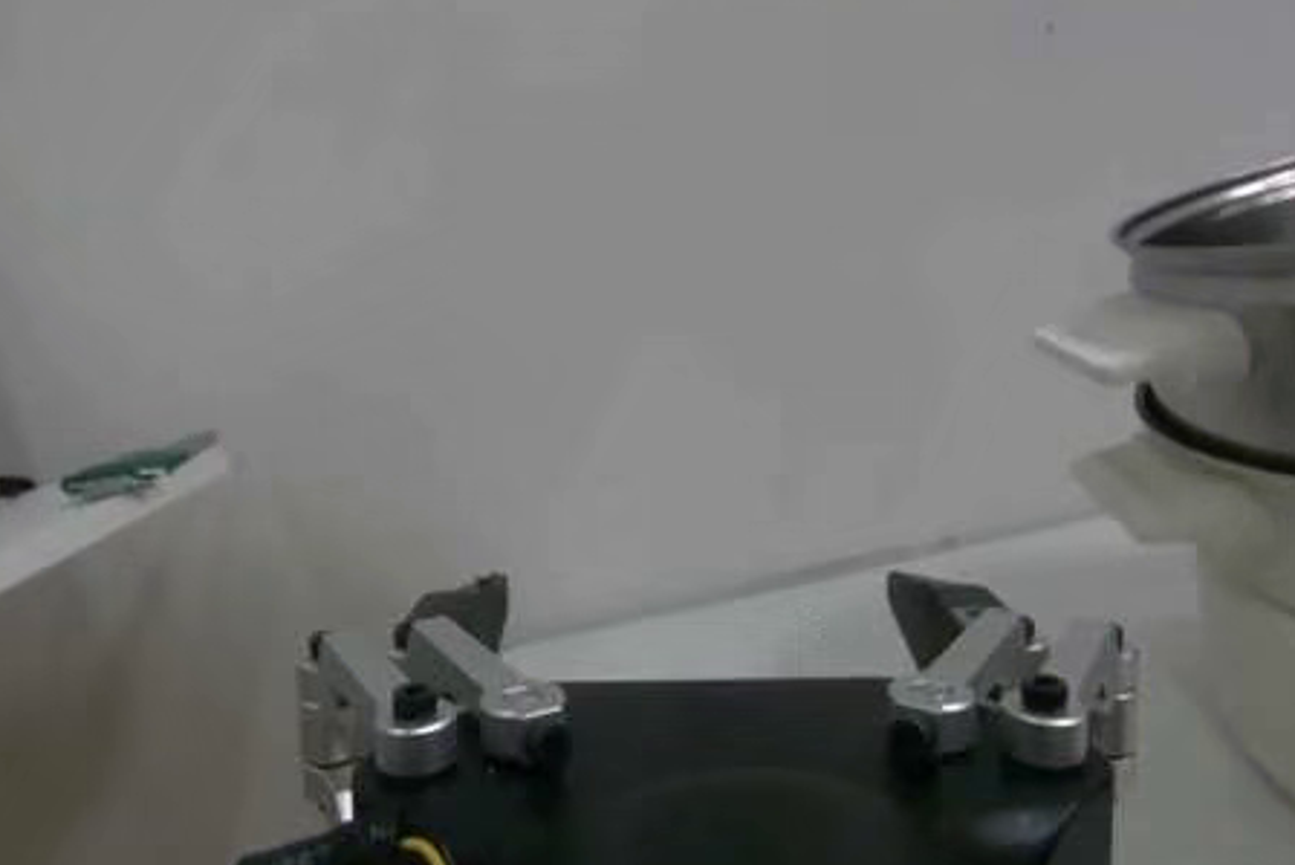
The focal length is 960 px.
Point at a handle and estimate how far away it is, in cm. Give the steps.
Location: (1134, 342)
Edges: (1036, 339), (1244, 339)
Apparent span = 1244 - 1036 = 208 px
Physical span ≈ 7.2 cm
Distance from the camera = focal length · physical span / apparent span = 960 · 7.2 / 208 = 33.2 cm
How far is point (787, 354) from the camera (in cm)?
66.2
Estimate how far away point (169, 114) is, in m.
0.68
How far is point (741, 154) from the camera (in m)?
0.64
